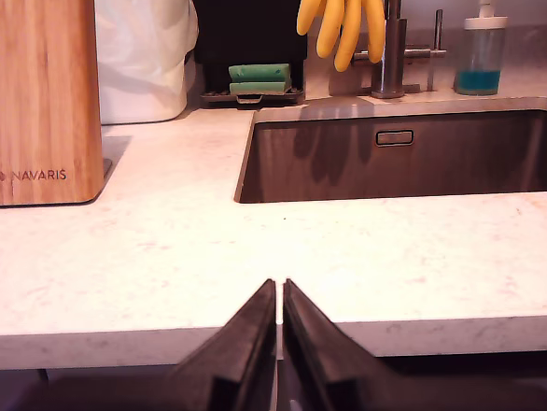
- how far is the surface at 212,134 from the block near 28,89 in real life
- Approximately 22.7 centimetres
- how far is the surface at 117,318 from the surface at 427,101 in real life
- Approximately 58.8 centimetres
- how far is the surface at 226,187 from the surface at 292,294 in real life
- Approximately 20.6 centimetres
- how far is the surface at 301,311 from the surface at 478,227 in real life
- Approximately 17.6 centimetres
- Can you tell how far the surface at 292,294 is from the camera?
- Approximately 11.6 centimetres
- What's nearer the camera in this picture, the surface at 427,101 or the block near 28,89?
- The block near 28,89
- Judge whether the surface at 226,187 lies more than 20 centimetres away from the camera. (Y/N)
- Y
